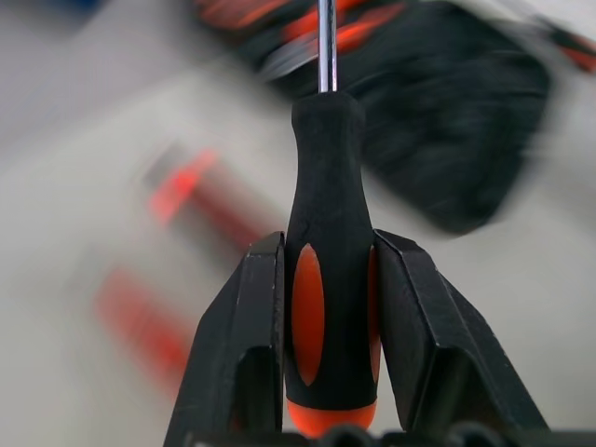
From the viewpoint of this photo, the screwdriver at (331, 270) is 0.081 metres away.
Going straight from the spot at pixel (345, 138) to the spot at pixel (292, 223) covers 0.025 metres.
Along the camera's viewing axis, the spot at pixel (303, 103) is 0.095 metres out.
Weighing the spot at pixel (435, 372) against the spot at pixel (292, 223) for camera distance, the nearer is the spot at pixel (435, 372).
